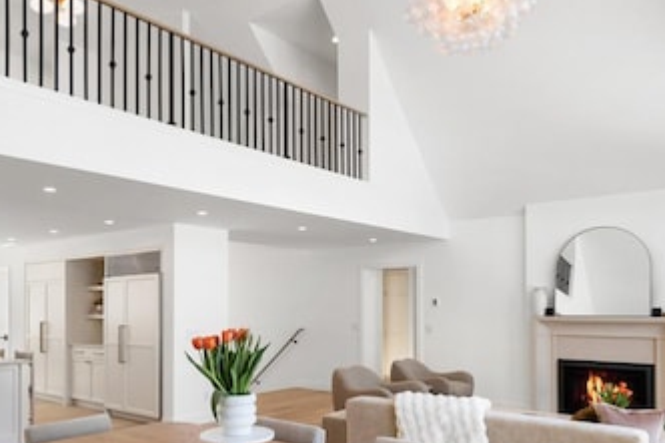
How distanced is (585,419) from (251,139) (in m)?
4.64

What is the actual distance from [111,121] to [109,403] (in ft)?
14.9

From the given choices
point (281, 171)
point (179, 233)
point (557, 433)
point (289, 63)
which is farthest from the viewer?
point (289, 63)

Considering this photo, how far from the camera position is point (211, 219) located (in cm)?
618

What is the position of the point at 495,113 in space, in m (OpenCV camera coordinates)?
(1.73, -1.12, 6.62)

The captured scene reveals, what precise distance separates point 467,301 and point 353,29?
12.4 ft

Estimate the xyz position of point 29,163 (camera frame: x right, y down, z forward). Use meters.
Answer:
(-1.90, -0.35, 3.63)

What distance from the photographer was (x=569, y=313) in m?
7.03

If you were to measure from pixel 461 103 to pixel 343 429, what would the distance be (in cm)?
388

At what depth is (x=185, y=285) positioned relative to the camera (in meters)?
6.43

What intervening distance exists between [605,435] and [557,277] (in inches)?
162

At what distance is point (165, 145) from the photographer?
4.44 meters

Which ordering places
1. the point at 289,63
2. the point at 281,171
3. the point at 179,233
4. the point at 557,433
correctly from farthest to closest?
the point at 289,63, the point at 179,233, the point at 281,171, the point at 557,433

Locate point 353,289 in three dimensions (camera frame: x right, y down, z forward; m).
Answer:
(0.31, 1.08, 9.07)

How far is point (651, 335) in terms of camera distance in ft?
21.4

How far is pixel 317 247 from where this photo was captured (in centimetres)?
930

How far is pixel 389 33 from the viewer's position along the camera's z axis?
660cm

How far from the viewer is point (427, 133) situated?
7.25 metres

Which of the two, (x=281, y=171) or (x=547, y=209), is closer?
(x=281, y=171)

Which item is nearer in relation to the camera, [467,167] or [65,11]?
[65,11]

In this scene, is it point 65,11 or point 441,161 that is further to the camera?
point 441,161

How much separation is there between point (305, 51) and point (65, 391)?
5.76 m

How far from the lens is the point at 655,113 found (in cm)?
598
